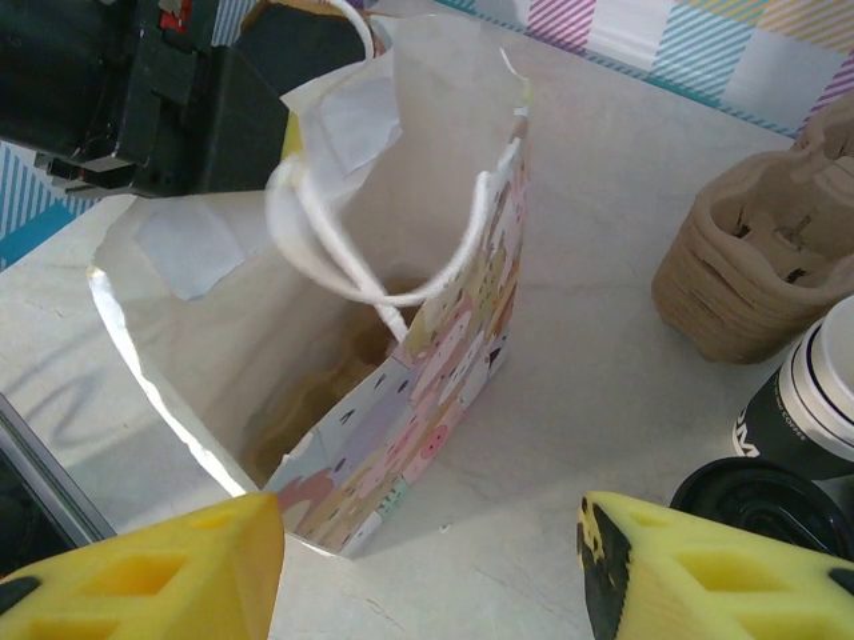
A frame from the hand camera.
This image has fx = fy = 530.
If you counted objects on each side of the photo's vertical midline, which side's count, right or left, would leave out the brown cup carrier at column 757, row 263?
left
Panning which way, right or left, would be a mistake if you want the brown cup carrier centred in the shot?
left
